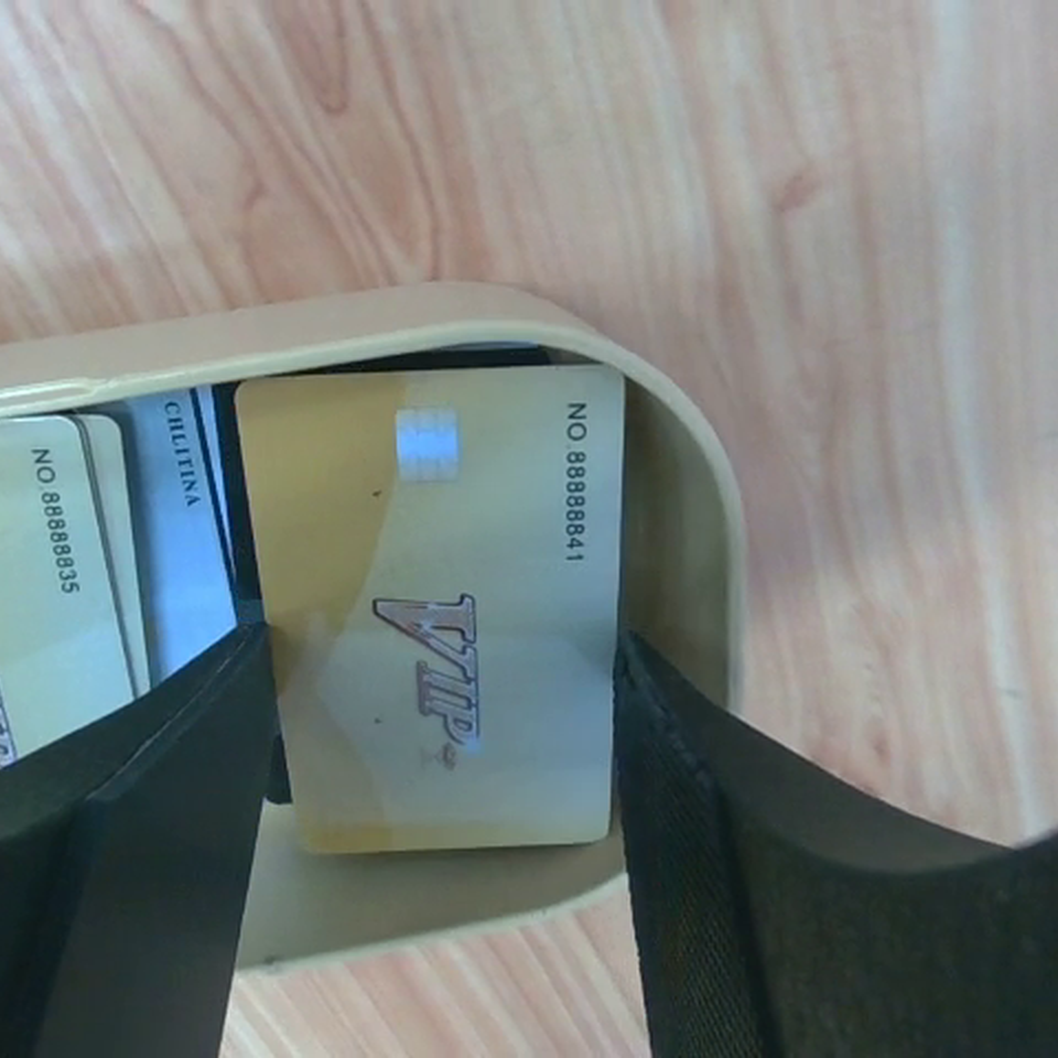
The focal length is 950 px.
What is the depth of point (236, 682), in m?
0.120
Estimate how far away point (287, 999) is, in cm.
21.7
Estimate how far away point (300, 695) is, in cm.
15.0
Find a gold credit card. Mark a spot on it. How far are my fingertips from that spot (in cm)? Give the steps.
Where the fingertips would meet: at (438, 648), depth ~ 14.9 cm
Gold credit card: at (428, 474), depth ~ 13.4 cm
Forward = object depth - fingertip depth = 13.4 - 14.9 = -1.5 cm
Right of the fingertips ~ -0.1 cm
Down from the fingertips ~ -2.6 cm
Distance = sqrt(forward**2 + right**2 + down**2) = sqrt((-1.5)**2 + (-0.1)**2 + (-2.6)**2) = 3.0 cm
